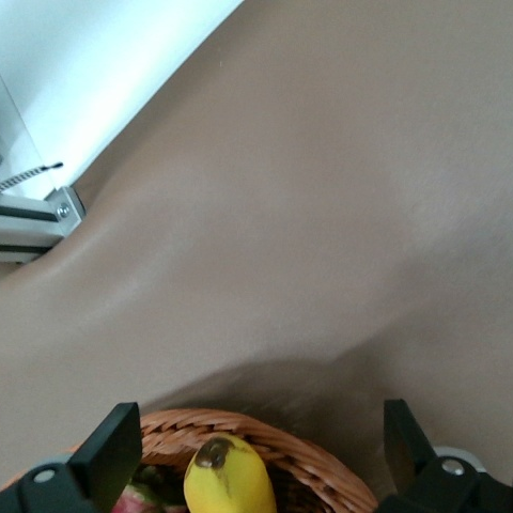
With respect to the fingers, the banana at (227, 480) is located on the left.
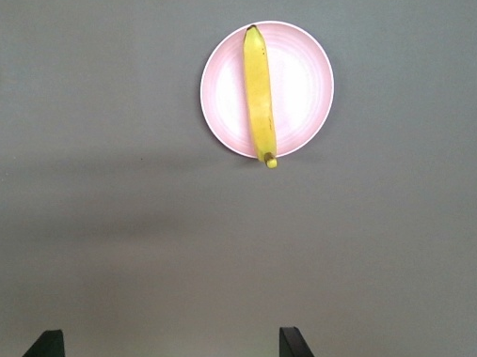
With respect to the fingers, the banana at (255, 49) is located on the right.
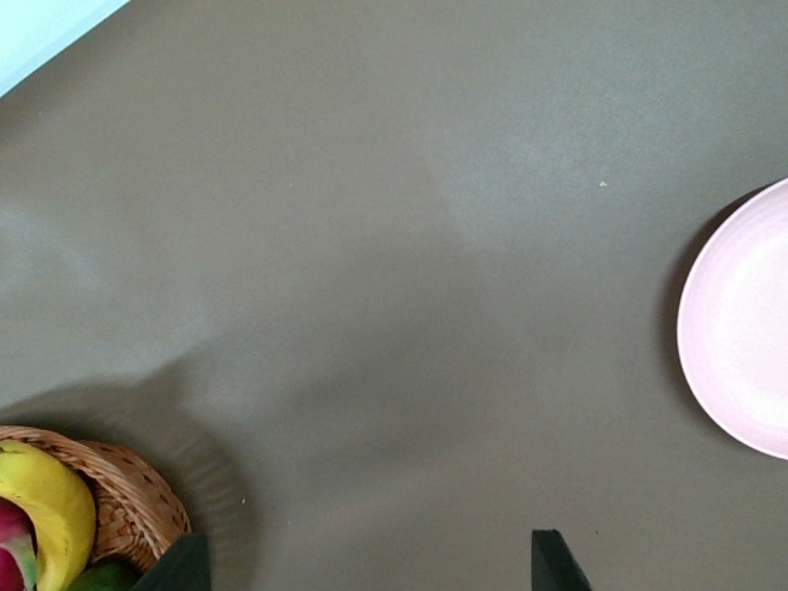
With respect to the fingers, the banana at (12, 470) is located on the left.
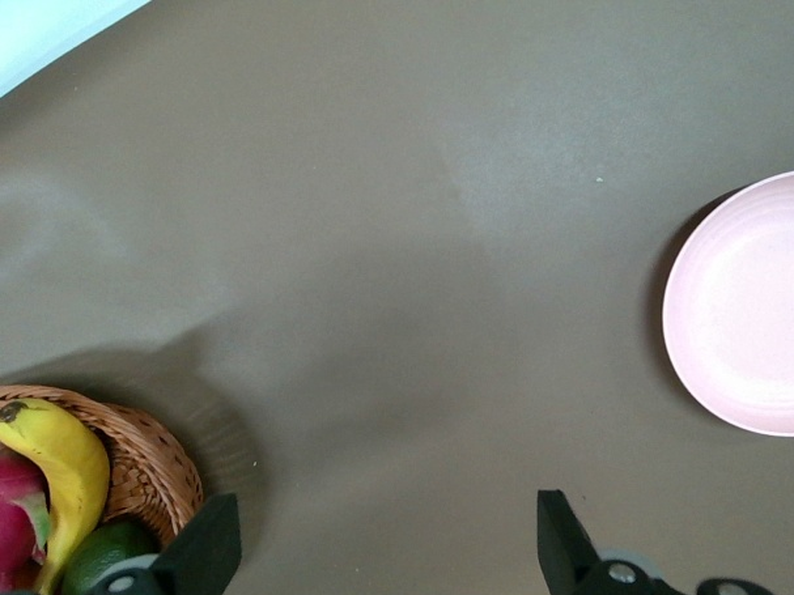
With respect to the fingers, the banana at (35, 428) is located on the left.
